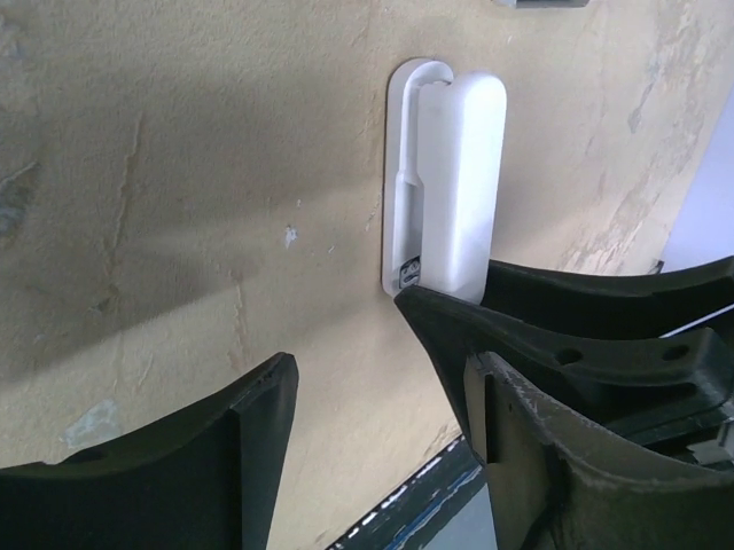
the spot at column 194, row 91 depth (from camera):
5.4 inches
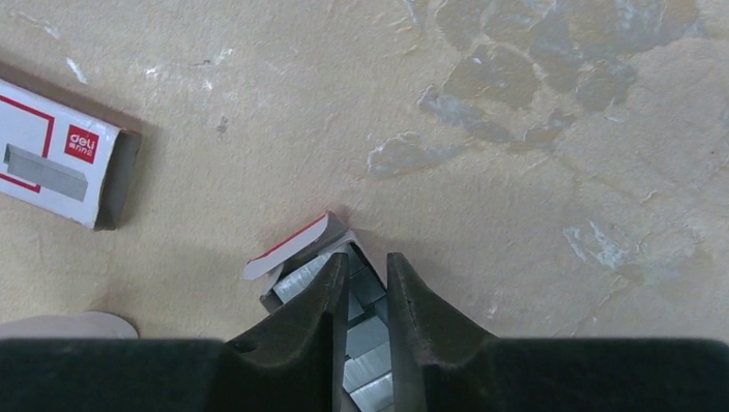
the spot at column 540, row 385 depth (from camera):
1.3 inches
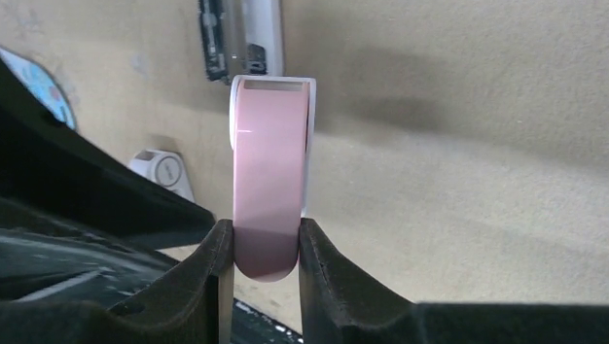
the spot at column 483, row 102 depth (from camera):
6.3 inches
